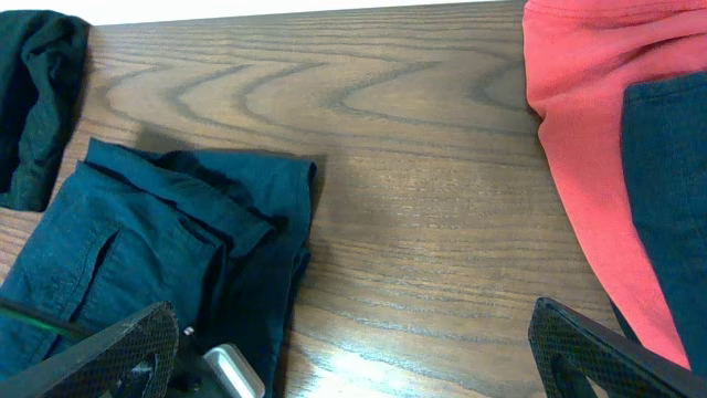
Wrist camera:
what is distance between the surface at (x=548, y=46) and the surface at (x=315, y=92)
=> 210 millimetres
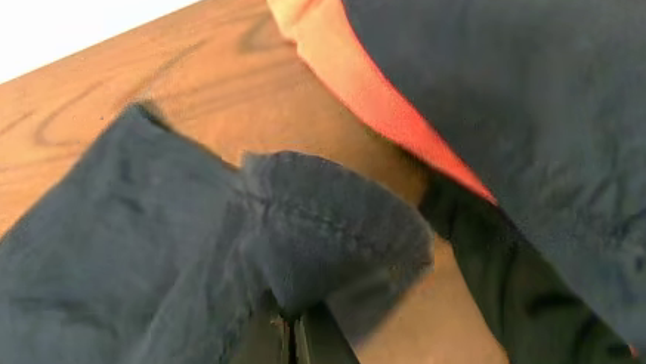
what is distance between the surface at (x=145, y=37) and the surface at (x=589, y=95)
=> 417 millimetres
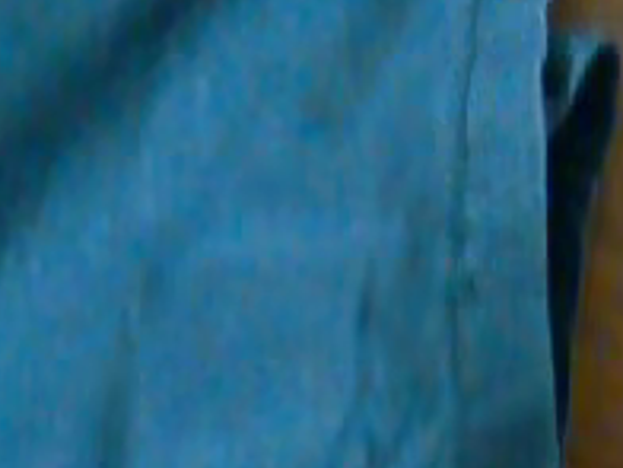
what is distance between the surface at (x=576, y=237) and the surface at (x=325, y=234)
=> 39 millimetres
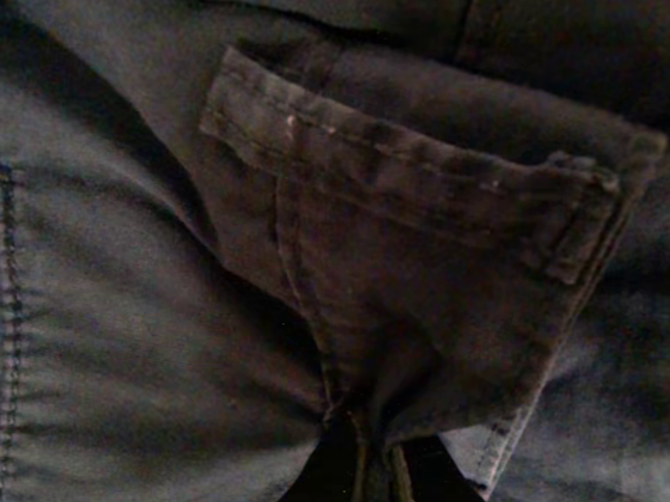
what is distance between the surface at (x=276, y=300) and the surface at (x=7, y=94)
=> 71 millimetres
